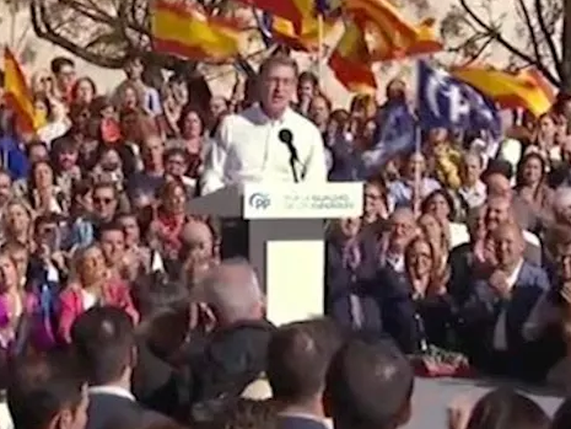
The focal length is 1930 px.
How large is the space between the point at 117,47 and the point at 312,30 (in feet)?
35.2

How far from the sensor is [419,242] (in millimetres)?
15067

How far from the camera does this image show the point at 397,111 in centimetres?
1830

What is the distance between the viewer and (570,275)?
12.2 metres

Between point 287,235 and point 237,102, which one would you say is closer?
point 287,235

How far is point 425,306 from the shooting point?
15.1 m

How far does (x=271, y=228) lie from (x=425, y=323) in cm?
399

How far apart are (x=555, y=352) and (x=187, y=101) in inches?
379

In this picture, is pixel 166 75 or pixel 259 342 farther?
pixel 166 75

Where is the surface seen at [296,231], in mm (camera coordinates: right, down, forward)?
(64, 102, 11439)

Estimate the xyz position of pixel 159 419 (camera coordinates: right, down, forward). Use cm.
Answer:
(-35, 57, 532)

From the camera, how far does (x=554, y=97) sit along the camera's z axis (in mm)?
21258

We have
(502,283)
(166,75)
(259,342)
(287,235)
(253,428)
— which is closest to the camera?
(253,428)

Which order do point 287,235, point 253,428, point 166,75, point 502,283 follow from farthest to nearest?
point 166,75, point 502,283, point 287,235, point 253,428

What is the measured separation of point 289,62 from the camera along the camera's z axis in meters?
11.5

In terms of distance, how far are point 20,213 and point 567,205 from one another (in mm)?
4545

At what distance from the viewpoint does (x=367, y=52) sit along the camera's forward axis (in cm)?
1773

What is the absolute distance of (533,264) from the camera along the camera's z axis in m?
14.2

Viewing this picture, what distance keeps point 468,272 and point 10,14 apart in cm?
1534

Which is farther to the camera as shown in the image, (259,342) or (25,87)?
(25,87)

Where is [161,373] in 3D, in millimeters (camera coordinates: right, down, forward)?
(-513, 656, 7974)

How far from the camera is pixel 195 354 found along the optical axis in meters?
7.67

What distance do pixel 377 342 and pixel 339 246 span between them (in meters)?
10.0
